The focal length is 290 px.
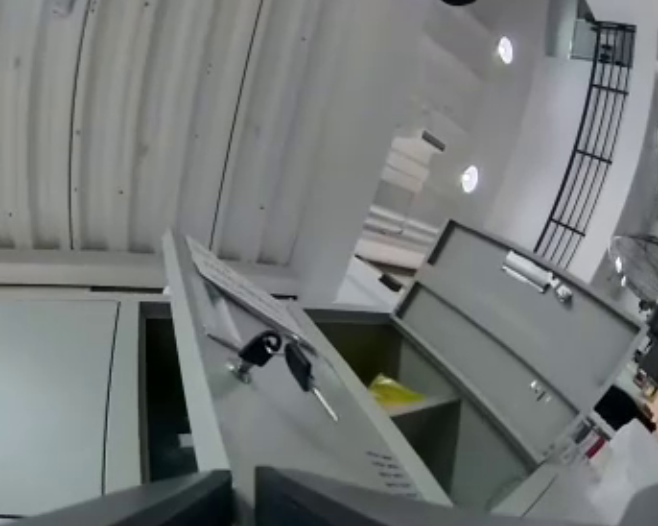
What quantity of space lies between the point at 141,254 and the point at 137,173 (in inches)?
15.89

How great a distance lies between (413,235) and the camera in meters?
5.416

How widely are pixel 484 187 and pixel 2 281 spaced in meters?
7.093

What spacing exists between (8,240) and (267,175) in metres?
1.347

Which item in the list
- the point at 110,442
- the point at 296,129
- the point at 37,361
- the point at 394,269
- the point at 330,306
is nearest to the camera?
the point at 110,442

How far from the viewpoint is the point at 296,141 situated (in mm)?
1505

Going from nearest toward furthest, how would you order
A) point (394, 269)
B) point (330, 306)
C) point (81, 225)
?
point (330, 306) → point (81, 225) → point (394, 269)

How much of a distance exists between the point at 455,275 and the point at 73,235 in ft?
4.932

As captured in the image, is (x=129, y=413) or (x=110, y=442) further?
(x=129, y=413)

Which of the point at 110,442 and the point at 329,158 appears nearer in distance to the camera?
the point at 110,442

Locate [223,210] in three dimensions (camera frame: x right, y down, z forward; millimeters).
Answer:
(-524, -287, 1430)

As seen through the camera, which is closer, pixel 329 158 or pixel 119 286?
pixel 119 286

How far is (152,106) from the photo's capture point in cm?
107.5

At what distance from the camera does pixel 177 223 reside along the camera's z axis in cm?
132.6

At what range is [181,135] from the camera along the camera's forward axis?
1.191 meters

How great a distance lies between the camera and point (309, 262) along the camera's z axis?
5.340 ft

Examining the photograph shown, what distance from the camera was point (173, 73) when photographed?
1.073 meters

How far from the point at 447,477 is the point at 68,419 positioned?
653mm

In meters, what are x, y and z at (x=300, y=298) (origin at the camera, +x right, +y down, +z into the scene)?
(-0.159, 0.200, 1.649)

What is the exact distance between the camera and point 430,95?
452.1 cm

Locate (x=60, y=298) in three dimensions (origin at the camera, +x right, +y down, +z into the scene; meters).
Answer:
(-0.379, 0.033, 0.297)

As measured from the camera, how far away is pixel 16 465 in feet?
0.310

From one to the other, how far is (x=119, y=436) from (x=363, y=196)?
4.947ft
